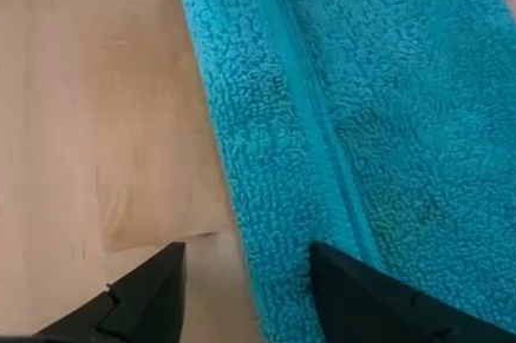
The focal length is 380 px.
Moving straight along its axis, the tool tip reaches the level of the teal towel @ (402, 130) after 3.1 cm.
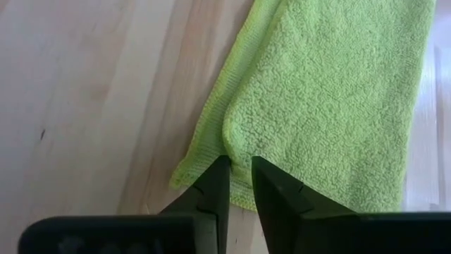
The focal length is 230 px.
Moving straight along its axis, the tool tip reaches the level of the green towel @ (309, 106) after 3.2 cm.
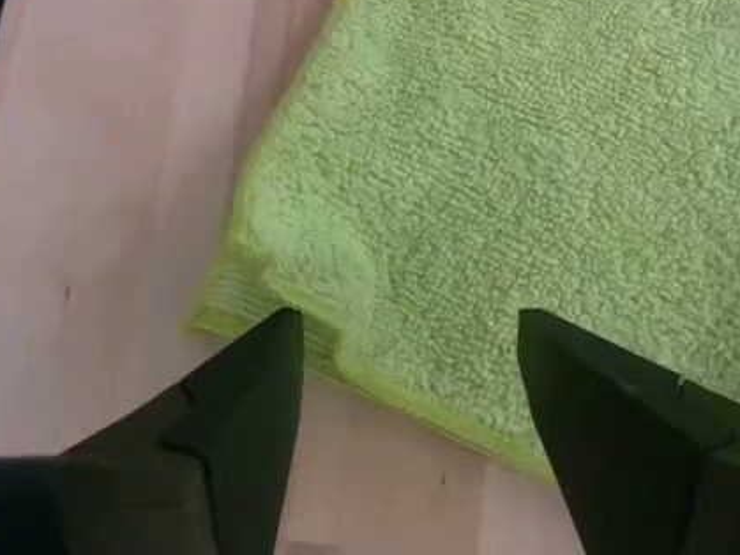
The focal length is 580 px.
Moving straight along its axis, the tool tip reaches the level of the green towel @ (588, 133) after 5.0 cm.
